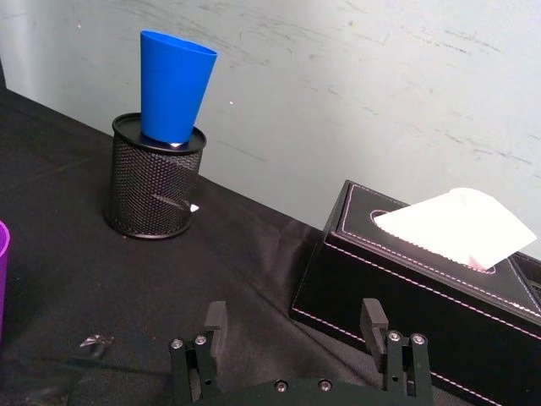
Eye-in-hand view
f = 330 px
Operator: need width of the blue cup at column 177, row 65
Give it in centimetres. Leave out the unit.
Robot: 5.0
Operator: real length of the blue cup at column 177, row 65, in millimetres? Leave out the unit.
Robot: 94
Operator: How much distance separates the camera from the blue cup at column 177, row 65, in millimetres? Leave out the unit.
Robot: 259
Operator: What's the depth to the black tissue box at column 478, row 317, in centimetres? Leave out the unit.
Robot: 23.8
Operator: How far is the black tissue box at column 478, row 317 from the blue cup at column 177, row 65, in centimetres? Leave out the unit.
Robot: 29.3
